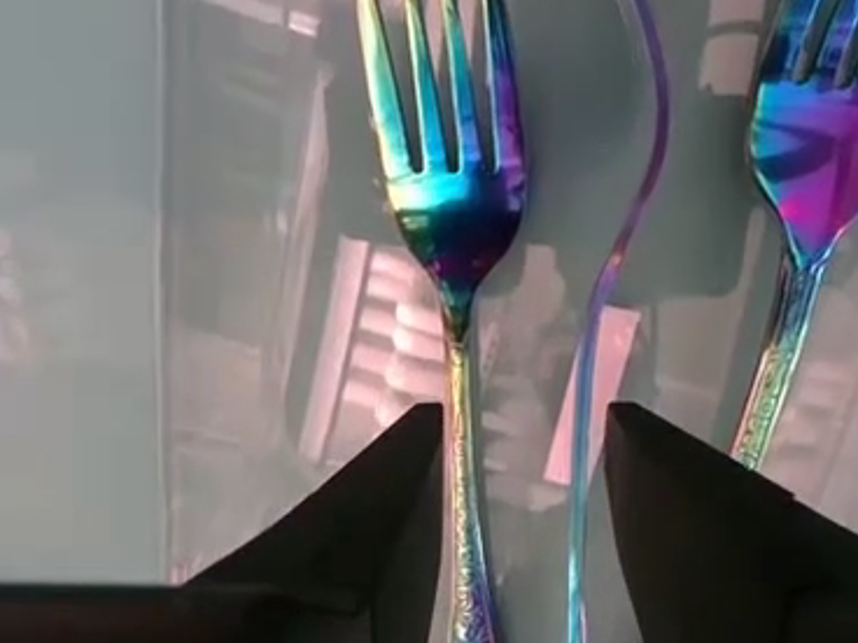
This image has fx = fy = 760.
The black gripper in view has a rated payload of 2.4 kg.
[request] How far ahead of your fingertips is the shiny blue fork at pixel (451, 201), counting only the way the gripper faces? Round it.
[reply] 2 centimetres
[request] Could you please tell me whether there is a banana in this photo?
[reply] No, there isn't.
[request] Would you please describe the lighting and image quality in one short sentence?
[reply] The image is slightly soft, with pinkish-white reflections on the grey surface.
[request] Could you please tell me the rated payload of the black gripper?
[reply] 2.4 kg
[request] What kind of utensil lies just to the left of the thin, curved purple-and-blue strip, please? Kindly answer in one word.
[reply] Fork
